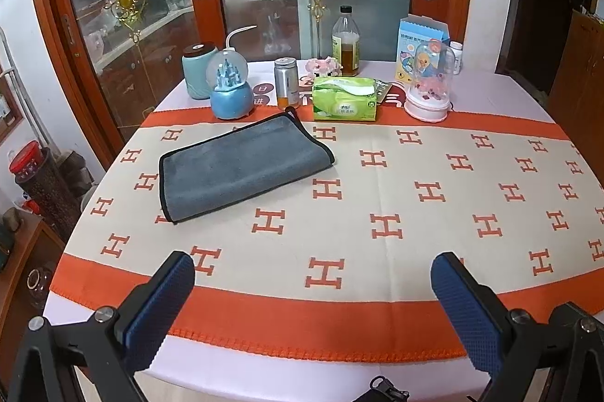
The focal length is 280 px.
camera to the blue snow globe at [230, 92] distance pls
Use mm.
583
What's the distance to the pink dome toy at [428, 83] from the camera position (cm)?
55.3
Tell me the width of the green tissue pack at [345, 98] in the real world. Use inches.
5.2
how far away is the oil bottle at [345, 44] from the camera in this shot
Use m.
0.694
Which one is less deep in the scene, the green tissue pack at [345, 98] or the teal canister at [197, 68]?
green tissue pack
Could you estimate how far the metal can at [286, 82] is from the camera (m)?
0.600
